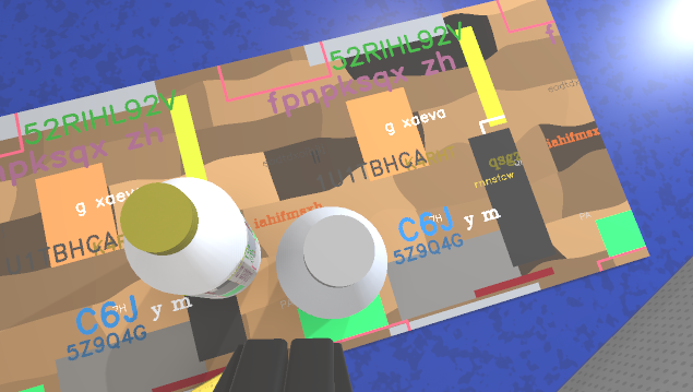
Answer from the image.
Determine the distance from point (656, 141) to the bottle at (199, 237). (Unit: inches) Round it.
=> Approximately 15 in.
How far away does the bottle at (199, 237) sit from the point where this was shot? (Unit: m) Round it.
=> Approximately 0.24 m.
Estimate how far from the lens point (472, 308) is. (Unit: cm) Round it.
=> Approximately 39 cm.
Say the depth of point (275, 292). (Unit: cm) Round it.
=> Approximately 39 cm.
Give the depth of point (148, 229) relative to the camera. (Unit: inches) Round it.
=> Approximately 9 in.
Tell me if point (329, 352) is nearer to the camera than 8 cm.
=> No.
